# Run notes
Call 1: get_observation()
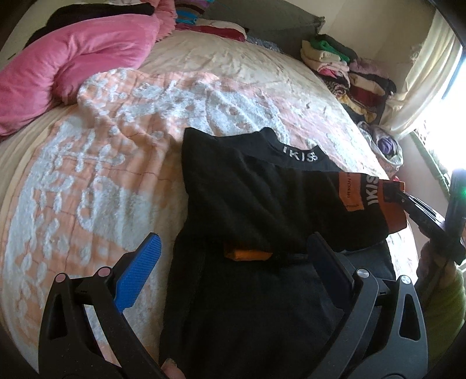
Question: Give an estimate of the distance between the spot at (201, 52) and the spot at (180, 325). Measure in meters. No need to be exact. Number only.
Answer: 0.89

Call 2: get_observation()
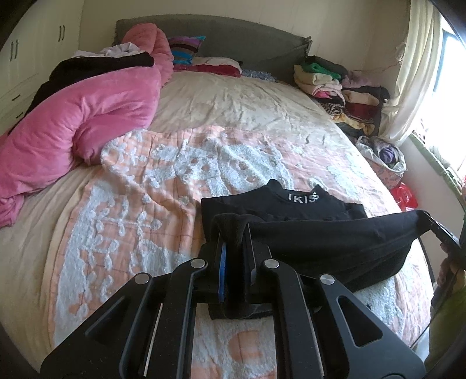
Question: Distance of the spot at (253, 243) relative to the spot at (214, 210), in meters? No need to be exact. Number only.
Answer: 0.21

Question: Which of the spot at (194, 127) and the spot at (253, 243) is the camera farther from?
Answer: spot at (194, 127)

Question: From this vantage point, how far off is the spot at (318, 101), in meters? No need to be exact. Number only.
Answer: 1.34

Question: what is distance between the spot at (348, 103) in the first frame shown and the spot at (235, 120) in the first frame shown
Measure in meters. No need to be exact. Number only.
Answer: 1.50

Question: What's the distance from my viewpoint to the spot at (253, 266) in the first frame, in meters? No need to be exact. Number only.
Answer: 0.18

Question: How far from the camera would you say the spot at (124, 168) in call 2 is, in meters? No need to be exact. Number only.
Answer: 0.35

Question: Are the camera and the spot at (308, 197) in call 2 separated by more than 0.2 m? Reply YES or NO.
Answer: YES.

